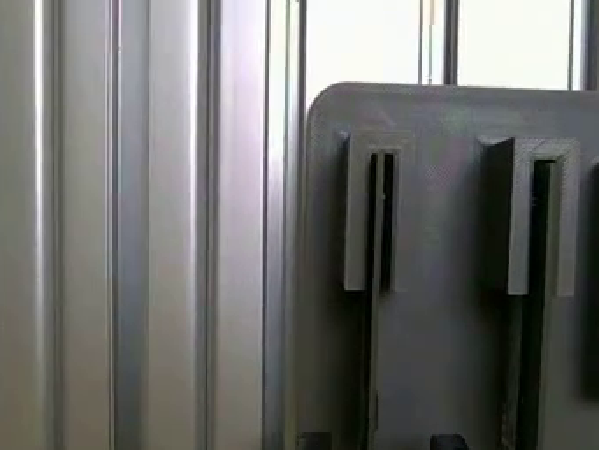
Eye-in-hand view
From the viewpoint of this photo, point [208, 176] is nineteen centimetres away.
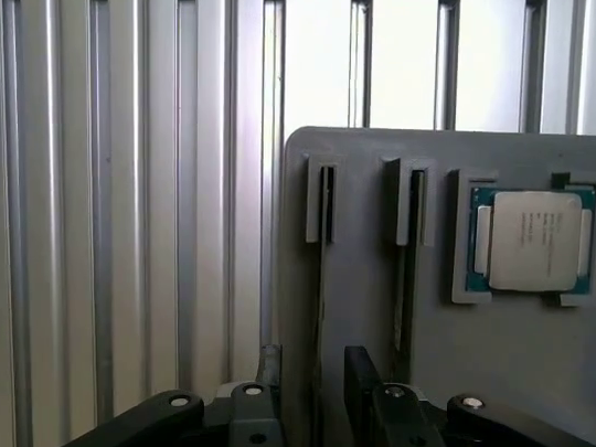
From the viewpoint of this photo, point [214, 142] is twenty centimetres away.
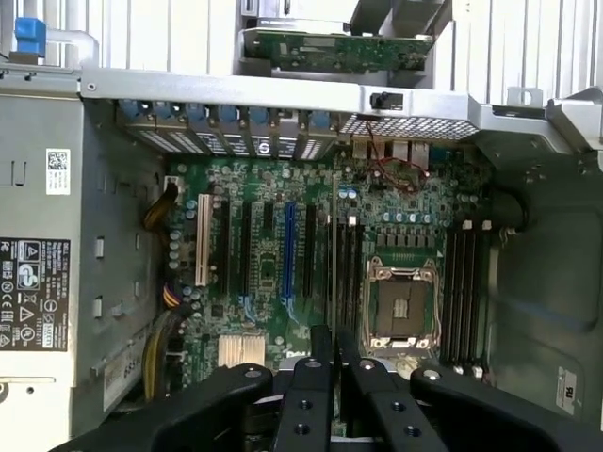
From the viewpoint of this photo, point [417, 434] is seven centimetres away.
